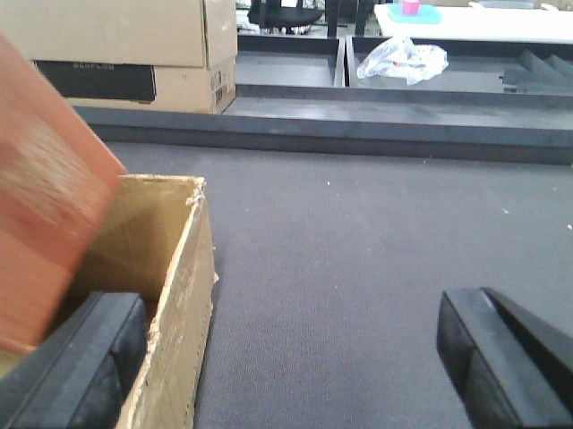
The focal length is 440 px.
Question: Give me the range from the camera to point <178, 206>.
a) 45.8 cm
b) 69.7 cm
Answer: a)

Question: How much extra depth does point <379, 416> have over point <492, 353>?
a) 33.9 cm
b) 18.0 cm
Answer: a)

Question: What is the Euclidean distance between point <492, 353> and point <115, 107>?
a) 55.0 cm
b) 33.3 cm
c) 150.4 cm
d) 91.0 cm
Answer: d)

